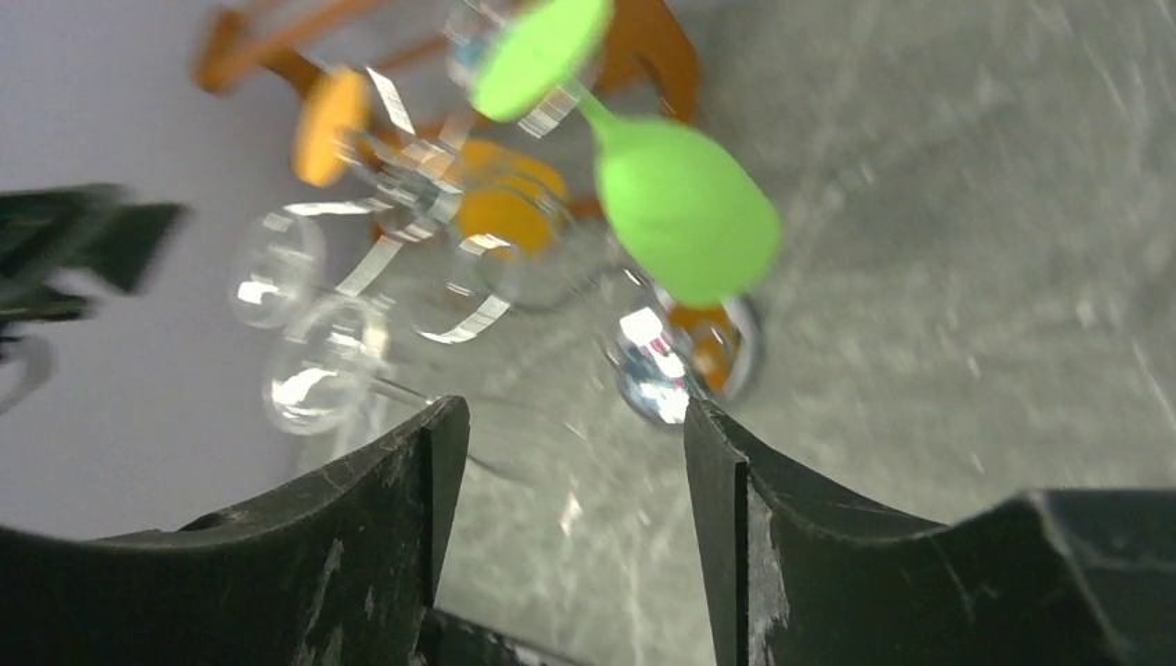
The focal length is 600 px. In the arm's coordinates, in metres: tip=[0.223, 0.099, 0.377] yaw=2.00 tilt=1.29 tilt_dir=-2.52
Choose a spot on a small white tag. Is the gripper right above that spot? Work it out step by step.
Small white tag: pixel (386, 86)
Spot straight below the gripper: (869, 505)
Gap right in the picture ≈ -0.180 m
Gap up in the picture ≈ 0.229 m
Picture right, in the arm's axes = (cos(yaw), sin(yaw)) = (cos(2.00), sin(2.00)) = (-0.416, 0.909)
Picture up, in the arm's axes = (-sin(yaw), cos(yaw)) = (-0.909, -0.416)
Move = gap right * picture right + gap up * picture up = -0.180 * (-0.416, 0.909) + 0.229 * (-0.909, -0.416) = (-0.133, -0.259) m
Goal = tip + move = (0.223, 0.099) + (-0.133, -0.259) = (0.090, -0.160) m
Length of the move = sqrt((-0.133)^2 + (-0.259)^2) = 0.291 m
Lined up (within 0.02 m)? 0.291 >= 0.02, so no
